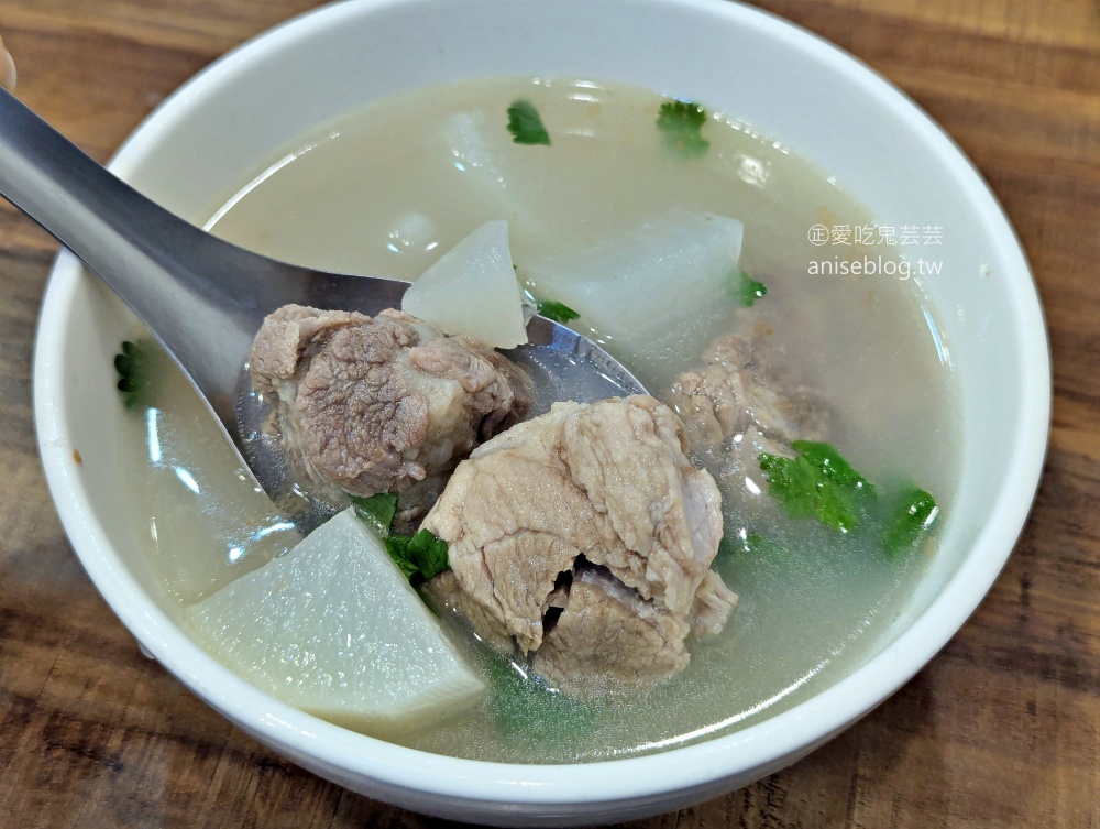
Let's figure out how wide the chunk of boiled meat at 585,545 is. [cm] Reply in plain English.
The breadth of the chunk of boiled meat at 585,545 is about 4.1 centimetres.
the chopped green herb at 817,484, width
[cm] Reply in plain English.
The true width of the chopped green herb at 817,484 is 1.2 centimetres.
Estimate the camera's range to the chunk of boiled meat at 585,545. [cm] Reply in plain English.
Measured from the camera, the chunk of boiled meat at 585,545 is 18.5 centimetres away.
